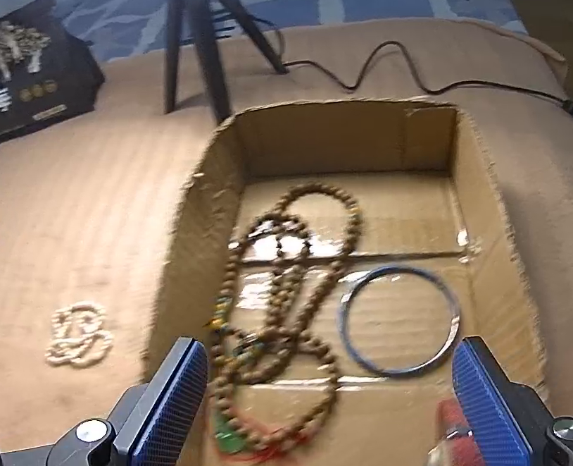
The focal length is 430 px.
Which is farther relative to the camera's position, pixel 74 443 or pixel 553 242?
pixel 553 242

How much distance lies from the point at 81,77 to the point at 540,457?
0.53m

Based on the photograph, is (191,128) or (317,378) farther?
(191,128)

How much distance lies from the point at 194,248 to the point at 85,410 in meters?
0.13

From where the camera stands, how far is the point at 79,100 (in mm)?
456

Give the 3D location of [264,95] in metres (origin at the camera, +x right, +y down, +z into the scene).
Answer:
(-0.024, -0.136, 0.416)

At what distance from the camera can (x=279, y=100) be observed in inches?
16.00

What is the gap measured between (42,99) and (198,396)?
18.74 inches

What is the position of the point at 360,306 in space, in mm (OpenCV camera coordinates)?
(43, 44, 252)

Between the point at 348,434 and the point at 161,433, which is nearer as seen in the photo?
the point at 161,433

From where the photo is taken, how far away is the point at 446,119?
269 millimetres

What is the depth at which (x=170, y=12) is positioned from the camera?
1.113ft

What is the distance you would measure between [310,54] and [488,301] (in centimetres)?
33.7

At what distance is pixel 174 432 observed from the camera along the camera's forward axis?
0.09m

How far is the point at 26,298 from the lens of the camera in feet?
1.02

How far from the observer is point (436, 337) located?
0.23 meters

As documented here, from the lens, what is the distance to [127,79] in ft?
1.61
